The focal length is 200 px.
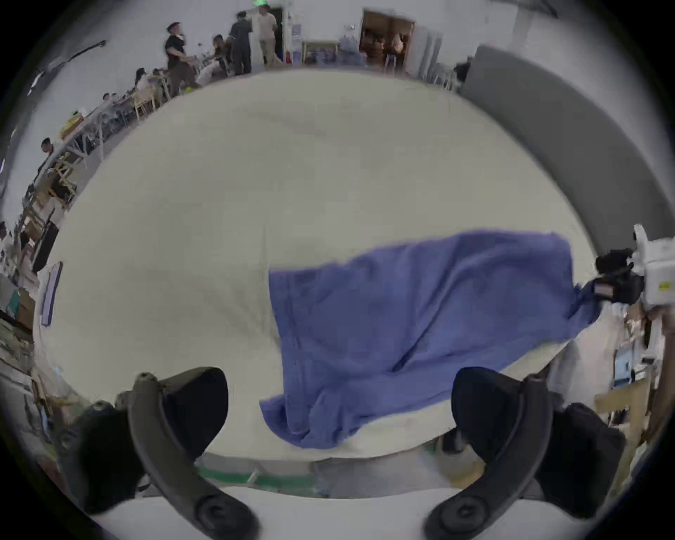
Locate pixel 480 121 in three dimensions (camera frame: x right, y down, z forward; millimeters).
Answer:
(701, -736, 636)

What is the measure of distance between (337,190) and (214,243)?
178 millimetres

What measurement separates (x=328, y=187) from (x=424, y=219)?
0.143 m

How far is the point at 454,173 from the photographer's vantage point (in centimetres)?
33.1

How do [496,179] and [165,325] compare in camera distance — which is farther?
[496,179]

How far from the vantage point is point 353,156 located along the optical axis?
0.309m

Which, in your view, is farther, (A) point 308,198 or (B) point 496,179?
(B) point 496,179

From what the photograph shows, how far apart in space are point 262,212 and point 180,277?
138 millimetres

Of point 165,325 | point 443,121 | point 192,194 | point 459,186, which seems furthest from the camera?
point 443,121

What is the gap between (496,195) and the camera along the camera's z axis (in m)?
0.326

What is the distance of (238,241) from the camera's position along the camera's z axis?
22.1cm

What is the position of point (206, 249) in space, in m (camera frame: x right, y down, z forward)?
(-0.163, -0.026, 0.214)

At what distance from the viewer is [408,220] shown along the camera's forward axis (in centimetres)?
25.6

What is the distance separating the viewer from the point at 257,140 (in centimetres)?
32.1

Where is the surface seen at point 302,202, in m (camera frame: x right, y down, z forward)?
(-0.047, -0.089, 0.251)

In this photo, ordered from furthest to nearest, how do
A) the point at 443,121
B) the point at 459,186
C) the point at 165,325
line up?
the point at 443,121 > the point at 459,186 > the point at 165,325

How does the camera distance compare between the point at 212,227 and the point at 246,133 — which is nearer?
the point at 212,227

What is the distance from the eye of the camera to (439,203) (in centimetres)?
27.9

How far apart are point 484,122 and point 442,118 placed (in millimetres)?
481

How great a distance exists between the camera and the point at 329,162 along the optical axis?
29.5cm

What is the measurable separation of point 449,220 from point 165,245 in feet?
1.366

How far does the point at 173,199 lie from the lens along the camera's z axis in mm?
244

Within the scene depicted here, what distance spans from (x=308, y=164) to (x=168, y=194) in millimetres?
254
